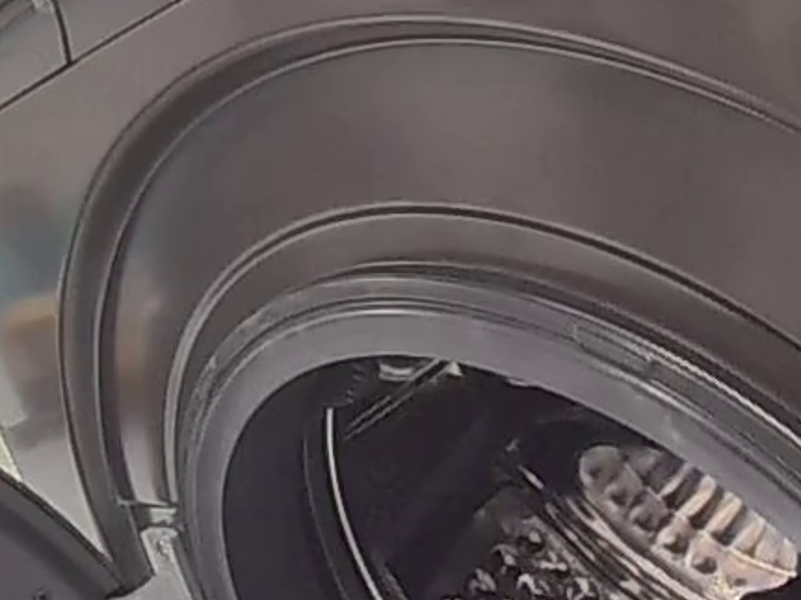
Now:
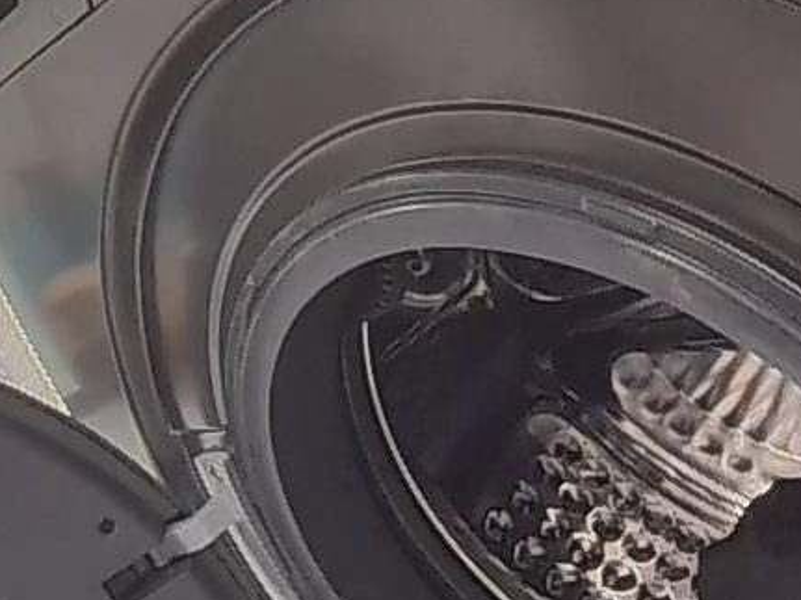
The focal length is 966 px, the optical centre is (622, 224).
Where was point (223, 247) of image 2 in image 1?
[187, 327]
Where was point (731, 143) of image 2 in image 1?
[737, 281]
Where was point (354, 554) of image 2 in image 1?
out of view
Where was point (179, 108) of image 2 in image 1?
[152, 176]
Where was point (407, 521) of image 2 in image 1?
out of view
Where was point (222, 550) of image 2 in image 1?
out of view
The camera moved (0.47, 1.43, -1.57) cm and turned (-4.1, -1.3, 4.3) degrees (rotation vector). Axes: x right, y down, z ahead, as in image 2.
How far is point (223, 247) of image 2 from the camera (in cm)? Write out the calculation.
Match in image 1: (187, 327)
Lens distortion: too large to triangulate
Depth by eye ≈ 33.6 cm
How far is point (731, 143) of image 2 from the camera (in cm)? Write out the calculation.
Match in image 1: (737, 281)
Lens distortion: small
With the camera's turn undone = (737, 281) rotated by (4.1, 1.3, -4.3) degrees = (760, 202)
Shift in y = 202 − 143 = 59 px
Pixels from centre = 202 − 224 = -22 px
Depth = (focal length × move down − pixels from centre × move ahead) / shift = (966 × 1.43 − (-22) × (-1.57)) / 59 = (1381.38 − 34.54) / 59 = 1346.84 / 59 = 22.8 cm
